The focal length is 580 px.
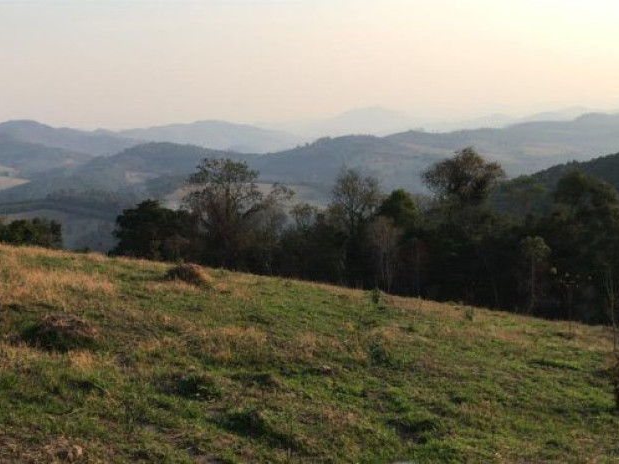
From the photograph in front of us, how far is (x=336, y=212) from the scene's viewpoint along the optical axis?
2093 inches

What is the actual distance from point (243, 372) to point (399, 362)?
3.49 metres

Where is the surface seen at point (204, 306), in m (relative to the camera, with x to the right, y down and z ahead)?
(-2.65, 1.89, 14.67)

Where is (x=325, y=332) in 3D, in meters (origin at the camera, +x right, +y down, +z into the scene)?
(0.39, 2.41, 13.84)

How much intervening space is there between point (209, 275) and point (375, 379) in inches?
432

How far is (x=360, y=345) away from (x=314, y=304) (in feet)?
16.3

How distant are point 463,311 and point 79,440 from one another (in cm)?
1737

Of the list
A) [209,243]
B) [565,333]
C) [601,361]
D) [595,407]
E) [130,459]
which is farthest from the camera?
[209,243]

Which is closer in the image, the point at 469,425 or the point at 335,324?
the point at 469,425

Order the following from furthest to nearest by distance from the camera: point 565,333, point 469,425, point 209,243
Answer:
point 209,243 → point 565,333 → point 469,425

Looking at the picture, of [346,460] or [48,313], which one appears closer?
[346,460]

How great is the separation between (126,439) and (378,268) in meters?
39.2

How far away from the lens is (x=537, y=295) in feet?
121

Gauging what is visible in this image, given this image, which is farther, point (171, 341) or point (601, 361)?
point (601, 361)

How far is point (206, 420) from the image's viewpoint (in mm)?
7682

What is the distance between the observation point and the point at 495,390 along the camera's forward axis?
35.3ft

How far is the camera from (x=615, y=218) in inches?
1579

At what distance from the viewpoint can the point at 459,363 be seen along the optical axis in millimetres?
12458

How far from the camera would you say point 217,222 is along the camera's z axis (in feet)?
163

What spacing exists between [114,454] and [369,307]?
43.2ft

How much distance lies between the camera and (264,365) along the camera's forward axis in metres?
10.6

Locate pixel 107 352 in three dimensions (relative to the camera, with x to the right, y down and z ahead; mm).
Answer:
(-3475, 2075, 10011)

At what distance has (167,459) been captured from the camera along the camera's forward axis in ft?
20.9
